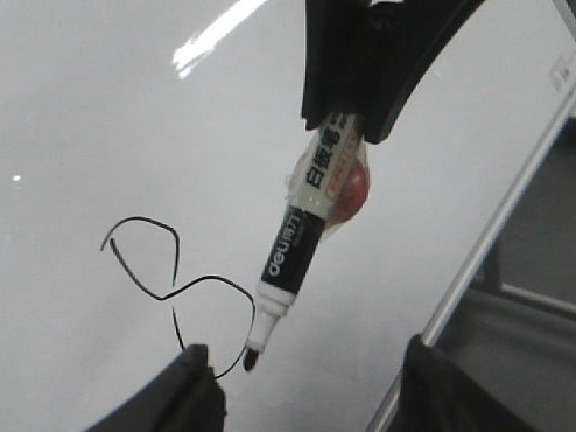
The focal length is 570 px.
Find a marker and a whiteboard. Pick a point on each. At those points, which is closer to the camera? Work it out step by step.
Marker: pixel (316, 189), depth ≈ 19.5 cm
Whiteboard: pixel (83, 125), depth ≈ 36.9 cm
Comparison: 19.5 < 36.9
Answer: marker
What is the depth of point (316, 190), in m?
0.195
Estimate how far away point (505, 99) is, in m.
0.601
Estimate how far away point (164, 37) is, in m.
0.406
